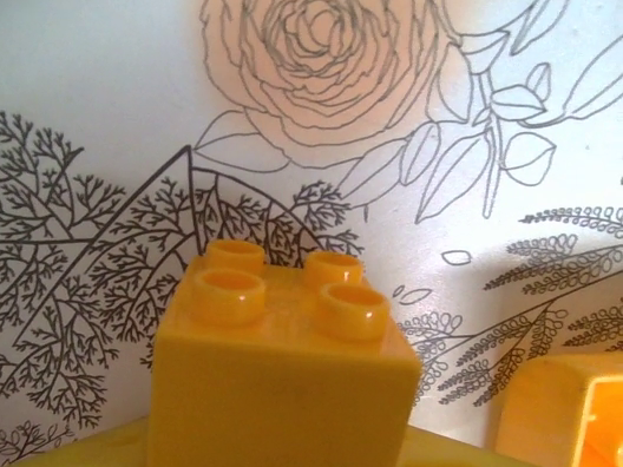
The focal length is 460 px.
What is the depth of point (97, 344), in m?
0.087
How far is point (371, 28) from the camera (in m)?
0.072
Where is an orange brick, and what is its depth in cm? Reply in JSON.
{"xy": [281, 407], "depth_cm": 5.8}
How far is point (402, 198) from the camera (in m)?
0.081
